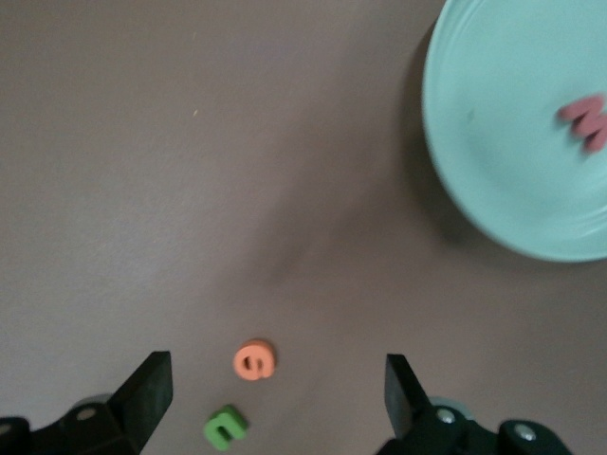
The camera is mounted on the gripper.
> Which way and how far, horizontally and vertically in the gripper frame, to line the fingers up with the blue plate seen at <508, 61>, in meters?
right: 0.134 / up: 0.154
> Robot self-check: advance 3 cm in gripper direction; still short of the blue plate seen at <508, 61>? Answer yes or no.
Yes
